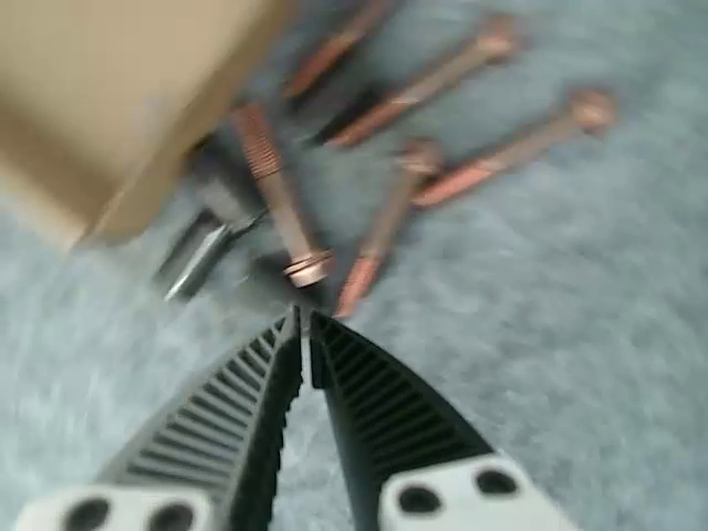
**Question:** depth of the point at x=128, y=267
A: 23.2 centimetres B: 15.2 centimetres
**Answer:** A: 23.2 centimetres

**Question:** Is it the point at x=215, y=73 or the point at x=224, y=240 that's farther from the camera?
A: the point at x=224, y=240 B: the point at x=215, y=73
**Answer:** A: the point at x=224, y=240

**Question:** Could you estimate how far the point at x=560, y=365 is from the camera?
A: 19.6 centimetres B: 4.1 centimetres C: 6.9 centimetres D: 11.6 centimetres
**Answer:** A: 19.6 centimetres

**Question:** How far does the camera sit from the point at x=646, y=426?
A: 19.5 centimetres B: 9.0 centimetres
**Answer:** A: 19.5 centimetres

